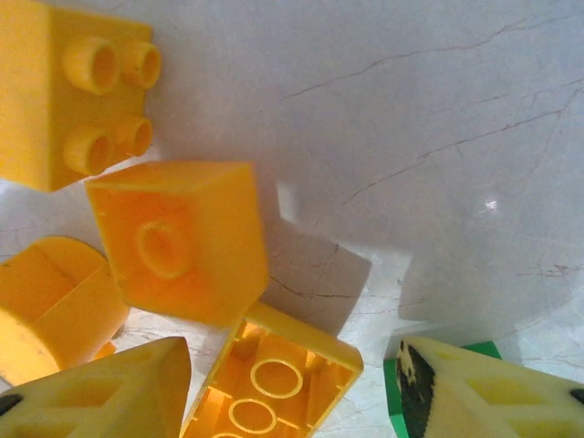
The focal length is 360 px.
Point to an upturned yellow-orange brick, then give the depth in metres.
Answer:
(274, 383), 0.094 metres

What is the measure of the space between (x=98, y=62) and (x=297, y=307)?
0.08m

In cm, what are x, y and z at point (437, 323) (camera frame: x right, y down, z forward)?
(4.2, 2.9, 10.0)

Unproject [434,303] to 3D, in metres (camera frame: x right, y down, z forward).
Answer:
(0.040, 0.023, 0.097)

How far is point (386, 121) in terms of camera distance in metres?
0.08

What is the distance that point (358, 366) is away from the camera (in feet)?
0.28

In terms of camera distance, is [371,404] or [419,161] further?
[371,404]

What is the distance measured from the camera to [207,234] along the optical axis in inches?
2.80

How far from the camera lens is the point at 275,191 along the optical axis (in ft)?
0.30

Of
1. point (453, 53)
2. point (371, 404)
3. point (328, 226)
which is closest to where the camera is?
point (453, 53)

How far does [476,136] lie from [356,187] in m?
0.03

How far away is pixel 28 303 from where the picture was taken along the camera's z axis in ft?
0.29

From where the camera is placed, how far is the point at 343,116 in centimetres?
8.1

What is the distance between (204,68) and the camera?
82mm

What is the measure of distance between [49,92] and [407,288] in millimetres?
91

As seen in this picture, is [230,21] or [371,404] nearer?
[230,21]

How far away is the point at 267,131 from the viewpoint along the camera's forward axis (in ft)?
0.28

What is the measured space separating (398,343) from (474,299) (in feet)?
0.08
